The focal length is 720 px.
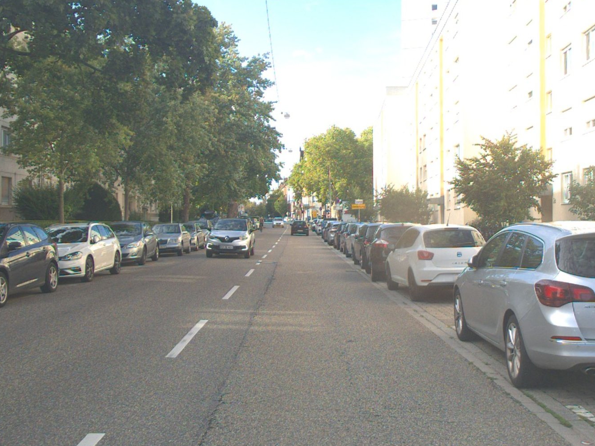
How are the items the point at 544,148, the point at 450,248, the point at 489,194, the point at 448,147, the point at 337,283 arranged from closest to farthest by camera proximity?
1. the point at 450,248
2. the point at 337,283
3. the point at 489,194
4. the point at 544,148
5. the point at 448,147

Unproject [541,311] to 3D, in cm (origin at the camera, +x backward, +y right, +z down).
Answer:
(-619, 212, 74)

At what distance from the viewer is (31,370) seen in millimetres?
7318

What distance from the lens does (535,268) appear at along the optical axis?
6.56m

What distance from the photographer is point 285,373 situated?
23.8ft

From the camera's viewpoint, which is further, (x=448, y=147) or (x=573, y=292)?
(x=448, y=147)

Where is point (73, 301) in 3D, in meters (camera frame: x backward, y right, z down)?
(-13.26, -4.04, 1.36)

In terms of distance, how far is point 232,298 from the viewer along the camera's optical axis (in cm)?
1424

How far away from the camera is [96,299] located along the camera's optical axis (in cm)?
1364

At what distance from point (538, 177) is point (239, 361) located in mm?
25388

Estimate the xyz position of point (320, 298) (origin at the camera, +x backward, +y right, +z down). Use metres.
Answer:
(-14.43, 0.47, 1.44)

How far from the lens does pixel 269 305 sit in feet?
43.1

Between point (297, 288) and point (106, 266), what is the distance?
583cm

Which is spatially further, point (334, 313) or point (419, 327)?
point (334, 313)

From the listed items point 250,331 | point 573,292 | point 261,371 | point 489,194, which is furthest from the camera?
point 489,194

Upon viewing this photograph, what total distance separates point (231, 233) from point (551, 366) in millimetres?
23467

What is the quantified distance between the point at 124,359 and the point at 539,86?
33194 millimetres

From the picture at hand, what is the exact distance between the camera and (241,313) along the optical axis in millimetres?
11998

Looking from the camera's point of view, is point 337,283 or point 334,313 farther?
point 337,283

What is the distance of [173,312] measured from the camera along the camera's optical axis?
11.9m

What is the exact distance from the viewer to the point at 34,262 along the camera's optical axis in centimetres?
1435

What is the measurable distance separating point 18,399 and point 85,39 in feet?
33.6

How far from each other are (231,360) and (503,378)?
2936 millimetres
